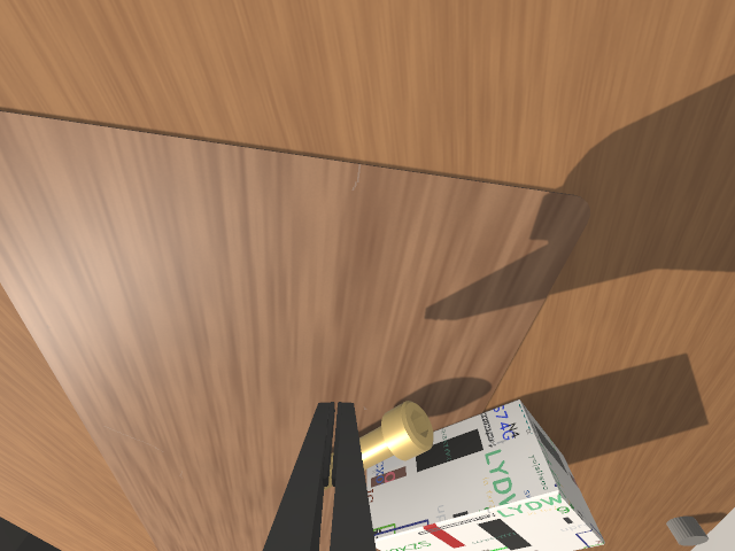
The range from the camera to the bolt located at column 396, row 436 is sixteen centimetres.
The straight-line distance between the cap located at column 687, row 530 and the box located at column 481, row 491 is twenty-two centimetres.
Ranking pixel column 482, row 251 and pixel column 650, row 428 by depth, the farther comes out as pixel column 650, row 428.
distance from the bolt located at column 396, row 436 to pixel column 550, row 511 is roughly seven centimetres
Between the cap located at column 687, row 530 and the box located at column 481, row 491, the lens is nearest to the box.
